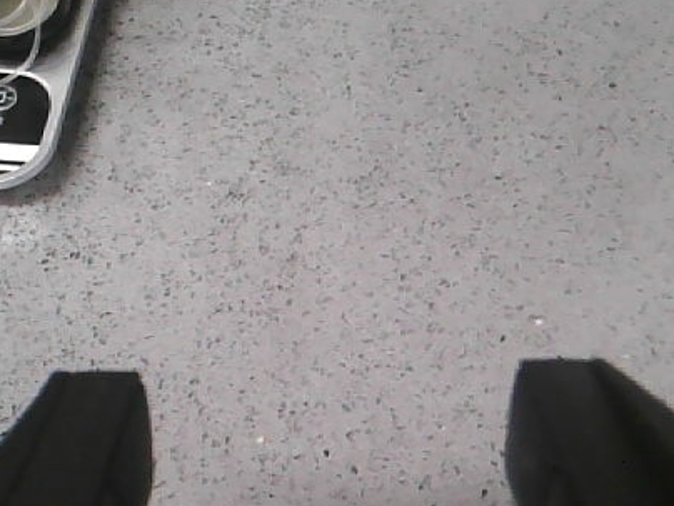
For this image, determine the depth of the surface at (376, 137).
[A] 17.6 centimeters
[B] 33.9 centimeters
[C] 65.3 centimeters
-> [B] 33.9 centimeters
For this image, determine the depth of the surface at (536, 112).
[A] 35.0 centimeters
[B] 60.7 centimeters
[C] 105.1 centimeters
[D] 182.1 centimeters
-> [A] 35.0 centimeters
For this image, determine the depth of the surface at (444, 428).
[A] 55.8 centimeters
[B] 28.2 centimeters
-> [B] 28.2 centimeters
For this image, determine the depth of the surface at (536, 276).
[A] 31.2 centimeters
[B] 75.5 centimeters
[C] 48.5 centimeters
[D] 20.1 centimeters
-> [A] 31.2 centimeters
